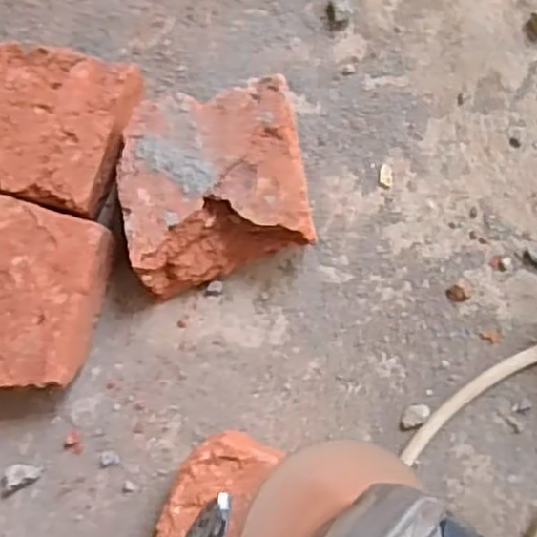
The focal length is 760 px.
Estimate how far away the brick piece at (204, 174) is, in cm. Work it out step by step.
Edges: (173, 94), (209, 283)
Physical span ≈ 11.6 cm
Span in the image = √((209 - 173)² + (283 - 94)²) = 192 px
Distance = focal length · physical span / span in the image = 760 · 11.6 / 192 = 45.9 cm
